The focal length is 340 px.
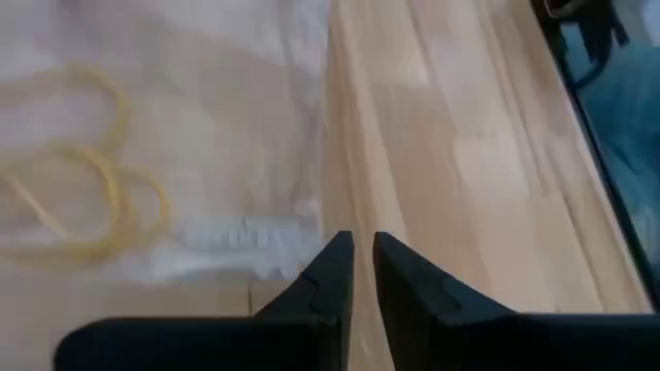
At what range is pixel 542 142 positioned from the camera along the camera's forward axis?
9.03 inches

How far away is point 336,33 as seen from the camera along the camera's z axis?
7.00 inches

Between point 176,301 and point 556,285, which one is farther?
point 556,285

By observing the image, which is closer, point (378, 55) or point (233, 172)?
point (233, 172)

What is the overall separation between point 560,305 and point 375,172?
0.454 ft

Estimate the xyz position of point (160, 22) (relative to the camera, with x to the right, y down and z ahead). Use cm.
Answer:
(-7.2, -7.0, 13.8)

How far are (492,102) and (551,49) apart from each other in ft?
0.337

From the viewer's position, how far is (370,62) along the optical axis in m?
0.182

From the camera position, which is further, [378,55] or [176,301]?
[378,55]

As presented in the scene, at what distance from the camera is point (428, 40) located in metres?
0.208

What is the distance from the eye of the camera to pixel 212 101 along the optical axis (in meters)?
0.138

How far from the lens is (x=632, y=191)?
0.258m

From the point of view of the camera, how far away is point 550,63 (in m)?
0.259

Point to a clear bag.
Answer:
(206, 134)

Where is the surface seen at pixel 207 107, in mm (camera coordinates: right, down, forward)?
(-51, -33, 136)

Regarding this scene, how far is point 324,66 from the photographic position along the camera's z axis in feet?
0.552

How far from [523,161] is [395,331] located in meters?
0.181

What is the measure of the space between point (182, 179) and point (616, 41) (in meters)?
0.302
